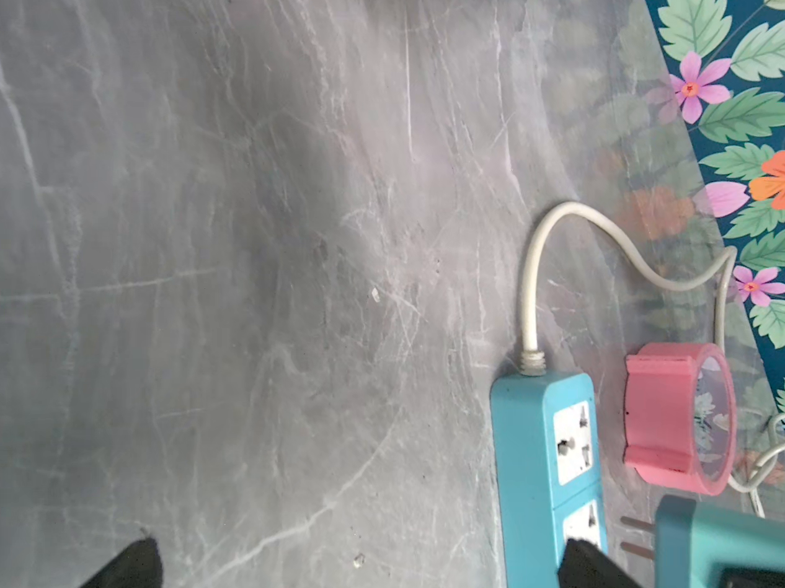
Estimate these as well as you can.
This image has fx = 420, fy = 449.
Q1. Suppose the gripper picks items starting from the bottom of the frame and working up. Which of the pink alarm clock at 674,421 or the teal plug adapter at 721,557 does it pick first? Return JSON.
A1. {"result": "the teal plug adapter"}

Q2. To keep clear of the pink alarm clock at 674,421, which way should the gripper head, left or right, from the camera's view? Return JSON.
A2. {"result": "left"}

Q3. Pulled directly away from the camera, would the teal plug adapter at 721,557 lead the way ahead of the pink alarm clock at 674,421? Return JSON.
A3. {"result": "no"}

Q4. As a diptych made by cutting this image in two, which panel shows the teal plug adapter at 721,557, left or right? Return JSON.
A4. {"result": "right"}

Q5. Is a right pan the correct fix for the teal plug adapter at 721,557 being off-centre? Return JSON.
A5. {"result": "yes"}

